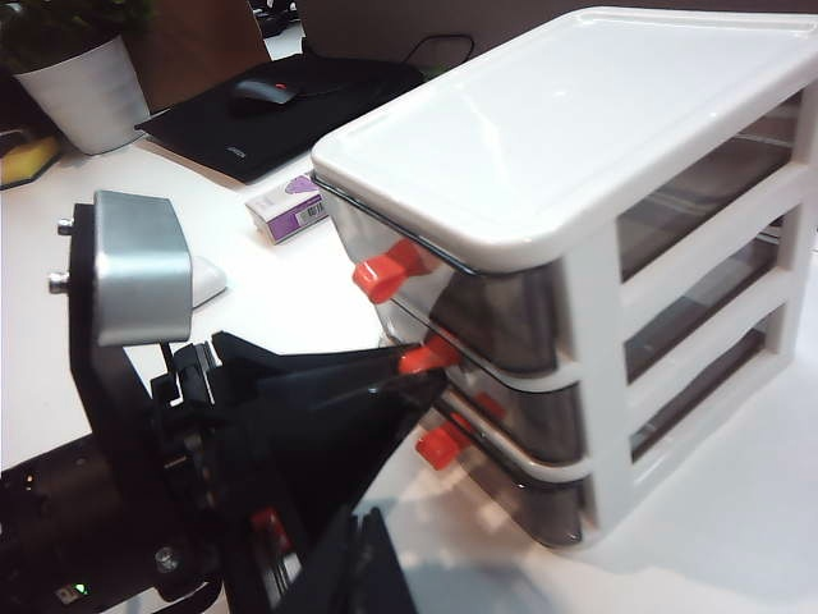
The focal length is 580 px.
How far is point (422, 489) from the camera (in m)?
0.291
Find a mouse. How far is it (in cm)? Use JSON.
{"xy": [253, 95], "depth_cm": 75.4}
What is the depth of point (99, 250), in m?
0.141
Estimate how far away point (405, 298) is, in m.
0.233
